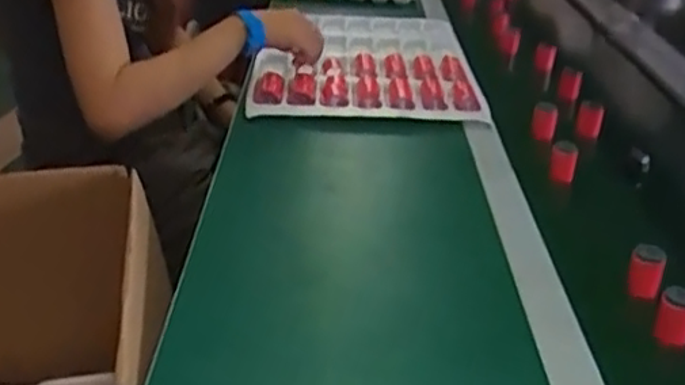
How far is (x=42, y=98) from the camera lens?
110.4 cm

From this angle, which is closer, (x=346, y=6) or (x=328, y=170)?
(x=328, y=170)

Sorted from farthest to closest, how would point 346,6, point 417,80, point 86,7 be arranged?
point 346,6, point 417,80, point 86,7

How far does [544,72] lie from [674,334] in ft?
2.361

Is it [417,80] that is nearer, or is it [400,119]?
[400,119]

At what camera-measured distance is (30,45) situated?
1.090 metres

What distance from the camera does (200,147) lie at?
49.72 inches

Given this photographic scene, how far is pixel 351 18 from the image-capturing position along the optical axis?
54.93 inches

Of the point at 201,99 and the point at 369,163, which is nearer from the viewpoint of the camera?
the point at 369,163

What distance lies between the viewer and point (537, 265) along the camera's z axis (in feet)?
2.499

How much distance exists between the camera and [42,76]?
109.9 centimetres

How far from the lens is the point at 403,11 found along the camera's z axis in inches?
57.79

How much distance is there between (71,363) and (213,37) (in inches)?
17.26

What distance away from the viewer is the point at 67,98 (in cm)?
110.0

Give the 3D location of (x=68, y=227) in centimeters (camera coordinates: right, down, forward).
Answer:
(-28.8, 3.6, 83.1)

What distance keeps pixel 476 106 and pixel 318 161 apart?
24.6cm

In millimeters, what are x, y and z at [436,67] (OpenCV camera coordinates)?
(137, -184, 1153)

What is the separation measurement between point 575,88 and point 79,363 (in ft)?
2.479

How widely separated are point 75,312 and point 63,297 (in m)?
0.021

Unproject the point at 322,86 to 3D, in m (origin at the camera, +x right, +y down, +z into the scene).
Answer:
(-0.027, -0.143, 1.058)

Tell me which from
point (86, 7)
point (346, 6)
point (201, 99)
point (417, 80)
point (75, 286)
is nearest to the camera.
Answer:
point (75, 286)

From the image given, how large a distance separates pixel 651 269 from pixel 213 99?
82.8cm

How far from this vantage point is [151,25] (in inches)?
44.39
